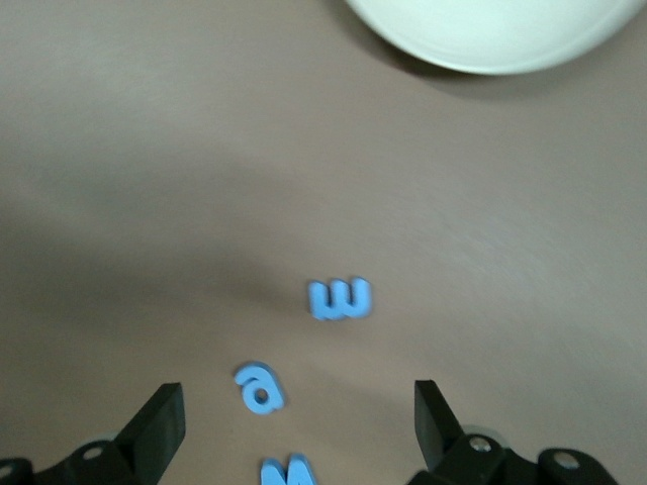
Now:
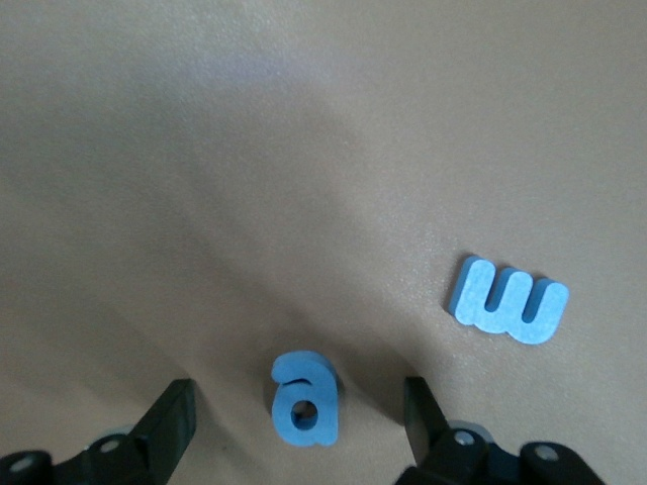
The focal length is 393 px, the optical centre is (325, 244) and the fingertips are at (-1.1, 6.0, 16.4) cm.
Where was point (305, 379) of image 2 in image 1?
[254, 377]
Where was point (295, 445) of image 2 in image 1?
[265, 414]
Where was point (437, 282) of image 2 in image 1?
[301, 301]
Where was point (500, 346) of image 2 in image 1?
[345, 324]
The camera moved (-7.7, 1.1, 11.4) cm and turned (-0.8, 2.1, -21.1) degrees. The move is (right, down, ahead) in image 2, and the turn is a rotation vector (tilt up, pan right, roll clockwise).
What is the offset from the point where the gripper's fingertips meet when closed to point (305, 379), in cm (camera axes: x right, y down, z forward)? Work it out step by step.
Same point in image 1: (254, 377)
Lens distortion: small
Without the rotation = (254, 377) rotated by (0.8, -2.1, 21.1) degrees = (197, 335)
Disparity in x = 197 - 305 = -108 px
Pixels from centre = 197 - 325 = -128 px
Depth = (focal length × move right - pixels from centre × move ahead) / disparity = (393 × (-7.7) - (-128) × 11.4) / (-108) = (-3026.1 - (-1459.2)) / (-108) = -1566.9 / (-108) = 14.5 cm
Right of the camera = (x - centre x) × depth / focal length = (305 - 325) × 14.5 / 393 = -0.7 cm
Down from the camera = (y - centre y) × depth / focal length = (379 - 244) × 14.5 / 393 = 5.0 cm
Offset = (right, down, depth) - fingertips = (-0.7, 5.0, 14.5) - (-1.1, 6.0, 16.4) = (0.4, -1.0, -1.9) cm
Between the fingers? maybe
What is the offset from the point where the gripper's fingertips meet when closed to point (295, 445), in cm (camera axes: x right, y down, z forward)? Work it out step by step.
Same point in image 1: (265, 414)
Lens distortion: small
Without the rotation = (265, 414) rotated by (0.8, -2.1, 21.1) degrees = (194, 373)
Disparity in x = 194 - 295 = -101 px
Pixels from centre = 194 - 325 = -131 px
Depth = (focal length × move right - pixels from centre × move ahead) / disparity = (393 × (-7.7) - (-131) × 11.4) / (-101) = (-3026.1 - (-1493.4)) / (-101) = -1532.7 / (-101) = 15.2 cm
Right of the camera = (x - centre x) × depth / focal length = (295 - 325) × 15.2 / 393 = -1.2 cm
Down from the camera = (y - centre y) × depth / focal length = (445 - 244) × 15.2 / 393 = 7.8 cm
Offset = (right, down, depth) - fingertips = (-1.2, 7.8, 15.2) - (-1.1, 6.0, 16.4) = (-0.1, 1.8, -1.2) cm
Between the fingers? maybe
